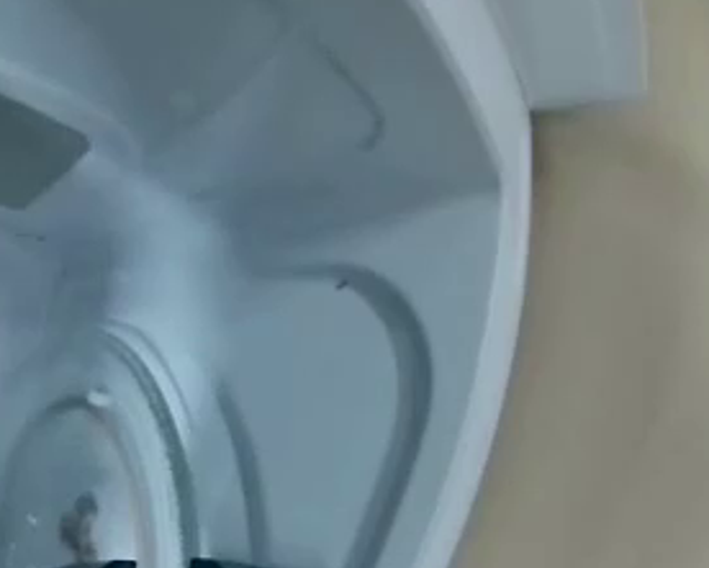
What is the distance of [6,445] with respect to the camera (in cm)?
15.9

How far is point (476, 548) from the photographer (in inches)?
4.18

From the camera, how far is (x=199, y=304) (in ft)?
0.44

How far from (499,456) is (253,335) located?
3.21 inches

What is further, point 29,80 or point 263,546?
point 263,546

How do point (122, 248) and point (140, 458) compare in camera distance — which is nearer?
point (140, 458)

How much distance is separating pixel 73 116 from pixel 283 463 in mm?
109

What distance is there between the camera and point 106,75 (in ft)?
0.23

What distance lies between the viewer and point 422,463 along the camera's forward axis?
78 mm

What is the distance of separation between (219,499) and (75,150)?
11.9 centimetres

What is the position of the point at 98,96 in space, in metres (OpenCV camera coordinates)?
(-0.054, -0.049, 0.077)

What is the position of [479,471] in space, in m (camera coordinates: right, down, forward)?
(0.030, 0.039, 0.086)

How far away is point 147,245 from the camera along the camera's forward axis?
6.01 inches

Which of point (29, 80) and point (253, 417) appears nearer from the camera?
point (29, 80)

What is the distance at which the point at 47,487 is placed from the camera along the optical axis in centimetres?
14.1

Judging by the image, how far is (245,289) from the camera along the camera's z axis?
0.404 feet

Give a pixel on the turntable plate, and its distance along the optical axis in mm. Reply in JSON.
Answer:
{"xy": [122, 466], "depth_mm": 125}
